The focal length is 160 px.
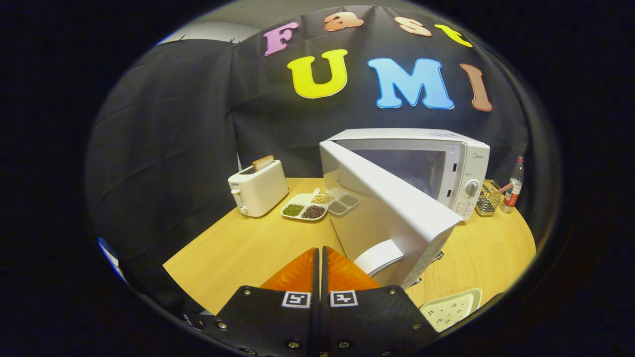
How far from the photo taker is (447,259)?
0.24m

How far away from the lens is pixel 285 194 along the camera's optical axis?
0.65 meters

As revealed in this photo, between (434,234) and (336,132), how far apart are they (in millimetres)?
709

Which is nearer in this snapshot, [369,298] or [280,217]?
[369,298]

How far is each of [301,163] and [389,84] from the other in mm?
618

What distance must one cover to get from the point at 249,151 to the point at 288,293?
0.96 metres

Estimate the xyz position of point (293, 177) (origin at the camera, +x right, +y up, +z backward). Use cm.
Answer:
(-15.1, 4.8, -87.1)

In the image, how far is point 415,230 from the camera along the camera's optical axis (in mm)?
86

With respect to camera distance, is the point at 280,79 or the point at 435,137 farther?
the point at 280,79

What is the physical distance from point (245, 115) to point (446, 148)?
0.95 metres

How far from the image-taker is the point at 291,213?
1.668ft

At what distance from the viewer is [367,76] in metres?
0.54

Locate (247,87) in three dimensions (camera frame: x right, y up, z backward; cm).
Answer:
(-43.1, 65.0, -70.0)

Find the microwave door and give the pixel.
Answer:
[392, 208]

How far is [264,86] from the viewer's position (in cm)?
68.2

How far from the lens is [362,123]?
0.66 meters

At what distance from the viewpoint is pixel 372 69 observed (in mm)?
509

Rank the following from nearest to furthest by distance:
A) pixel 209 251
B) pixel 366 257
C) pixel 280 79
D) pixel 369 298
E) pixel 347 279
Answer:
pixel 369 298
pixel 347 279
pixel 366 257
pixel 209 251
pixel 280 79
